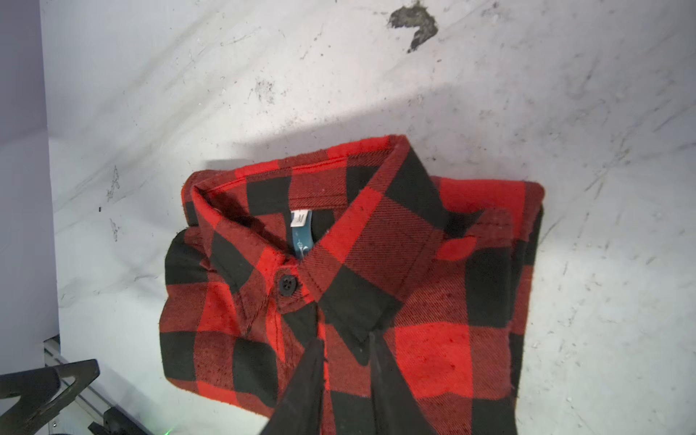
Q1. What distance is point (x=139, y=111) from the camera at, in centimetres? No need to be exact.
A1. Approx. 27 centimetres.

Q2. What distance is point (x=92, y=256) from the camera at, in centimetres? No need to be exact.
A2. Approx. 34 centimetres.

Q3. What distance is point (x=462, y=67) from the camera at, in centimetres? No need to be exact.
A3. Approx. 15 centimetres.

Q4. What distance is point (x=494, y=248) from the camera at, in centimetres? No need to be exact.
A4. Approx. 11 centimetres.

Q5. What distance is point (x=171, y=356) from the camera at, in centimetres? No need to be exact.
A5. Approx. 19 centimetres.

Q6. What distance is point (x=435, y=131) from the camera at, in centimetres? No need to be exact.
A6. Approx. 15 centimetres.

